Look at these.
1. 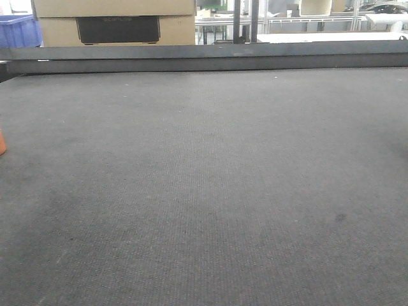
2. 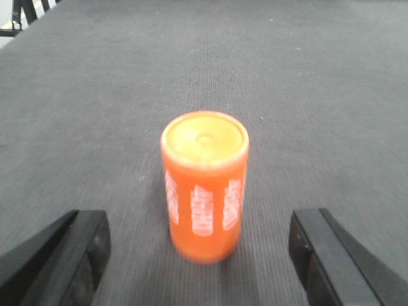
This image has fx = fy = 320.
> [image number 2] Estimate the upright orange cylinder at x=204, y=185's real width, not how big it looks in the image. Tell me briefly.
Around 41 mm, I'd say.
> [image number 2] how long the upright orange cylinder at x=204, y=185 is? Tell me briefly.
Best guess, 87 mm.
